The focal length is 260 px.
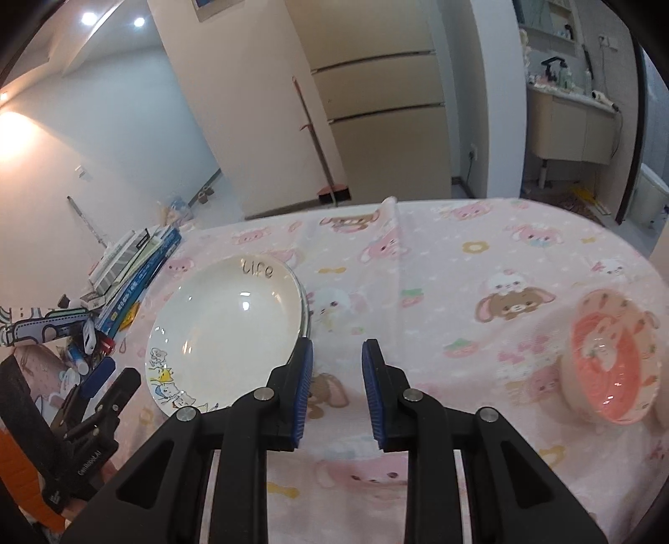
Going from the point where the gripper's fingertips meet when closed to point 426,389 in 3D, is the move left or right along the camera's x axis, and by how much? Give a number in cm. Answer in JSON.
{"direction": "right", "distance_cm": 7.1}

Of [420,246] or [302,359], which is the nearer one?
[302,359]

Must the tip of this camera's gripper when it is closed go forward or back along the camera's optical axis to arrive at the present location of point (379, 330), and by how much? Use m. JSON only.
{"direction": "forward", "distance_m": 0.103}

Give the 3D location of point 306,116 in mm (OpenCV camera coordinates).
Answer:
(-152, -939, 1273)

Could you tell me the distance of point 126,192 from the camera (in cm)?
180.7

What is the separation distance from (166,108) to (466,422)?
3.600 meters

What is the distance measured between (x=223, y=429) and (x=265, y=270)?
232 millimetres

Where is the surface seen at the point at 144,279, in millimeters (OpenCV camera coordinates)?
(-397, 2, 435)

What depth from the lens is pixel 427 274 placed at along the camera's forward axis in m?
0.273

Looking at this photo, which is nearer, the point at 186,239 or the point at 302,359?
the point at 302,359

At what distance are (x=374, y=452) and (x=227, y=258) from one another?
0.870ft

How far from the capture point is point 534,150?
99.1 centimetres

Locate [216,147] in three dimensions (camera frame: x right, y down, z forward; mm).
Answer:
(-820, -927, 1503)

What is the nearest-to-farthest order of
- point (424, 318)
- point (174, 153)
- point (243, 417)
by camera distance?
1. point (243, 417)
2. point (424, 318)
3. point (174, 153)

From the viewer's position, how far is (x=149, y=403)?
24.1cm

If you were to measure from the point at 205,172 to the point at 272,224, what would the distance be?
3344mm

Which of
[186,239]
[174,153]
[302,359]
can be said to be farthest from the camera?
[174,153]

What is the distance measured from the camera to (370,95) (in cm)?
85.1

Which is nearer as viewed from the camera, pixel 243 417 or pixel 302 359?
pixel 243 417

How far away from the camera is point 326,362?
21.8cm

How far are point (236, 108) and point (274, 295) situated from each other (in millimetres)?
1582

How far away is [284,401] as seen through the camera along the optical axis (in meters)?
0.077

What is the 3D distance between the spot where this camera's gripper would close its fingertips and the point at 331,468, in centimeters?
11.7

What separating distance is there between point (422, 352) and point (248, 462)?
0.195m

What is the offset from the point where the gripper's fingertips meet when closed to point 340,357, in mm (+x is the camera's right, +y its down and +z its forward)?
(6, 33, 89)

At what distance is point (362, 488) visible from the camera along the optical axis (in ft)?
0.476

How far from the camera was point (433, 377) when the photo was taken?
18.4 cm
